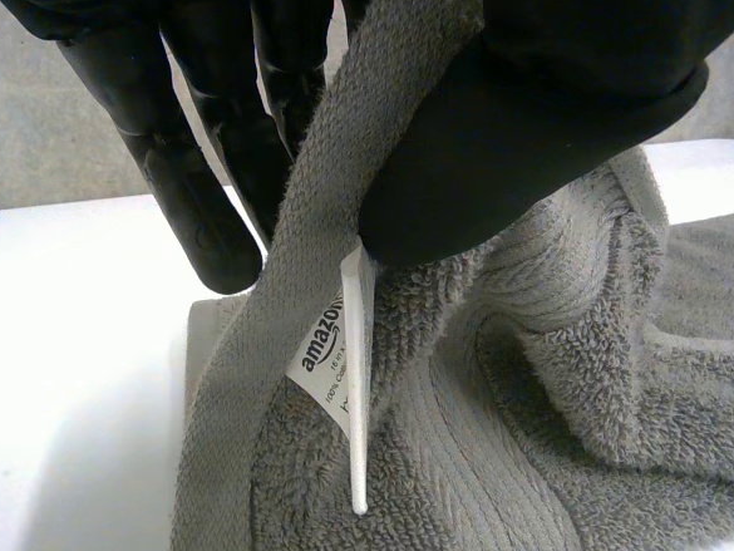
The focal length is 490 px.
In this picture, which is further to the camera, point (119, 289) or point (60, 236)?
point (60, 236)

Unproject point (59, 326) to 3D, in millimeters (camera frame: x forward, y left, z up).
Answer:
(297, 188, -31)

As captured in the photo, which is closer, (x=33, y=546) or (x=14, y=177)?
(x=33, y=546)

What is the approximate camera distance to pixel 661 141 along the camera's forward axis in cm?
82.6

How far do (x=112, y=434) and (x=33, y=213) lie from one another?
16.32 inches

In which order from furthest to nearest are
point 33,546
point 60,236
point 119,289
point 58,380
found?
point 60,236 → point 119,289 → point 58,380 → point 33,546

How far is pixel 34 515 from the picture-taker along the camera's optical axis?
0.564 feet

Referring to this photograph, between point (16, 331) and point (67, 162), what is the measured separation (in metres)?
0.318

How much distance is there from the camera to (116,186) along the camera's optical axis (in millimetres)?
566

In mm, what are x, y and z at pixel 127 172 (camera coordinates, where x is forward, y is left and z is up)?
(564, 276, 118)

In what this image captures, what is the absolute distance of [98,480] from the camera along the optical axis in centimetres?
18.7

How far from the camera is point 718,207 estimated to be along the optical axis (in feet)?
1.541

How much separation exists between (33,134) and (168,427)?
1.513 feet

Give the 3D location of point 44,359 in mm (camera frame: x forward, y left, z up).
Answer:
(264, 175, -46)

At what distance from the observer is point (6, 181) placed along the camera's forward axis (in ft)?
1.729

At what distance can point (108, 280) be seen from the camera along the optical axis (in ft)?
1.173

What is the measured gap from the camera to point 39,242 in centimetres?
43.6

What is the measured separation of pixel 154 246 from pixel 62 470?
255 mm

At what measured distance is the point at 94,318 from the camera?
1.002 feet

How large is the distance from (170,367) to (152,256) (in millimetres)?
171

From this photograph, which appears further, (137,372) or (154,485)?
(137,372)

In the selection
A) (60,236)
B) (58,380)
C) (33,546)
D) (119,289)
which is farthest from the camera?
(60,236)

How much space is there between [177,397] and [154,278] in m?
0.154
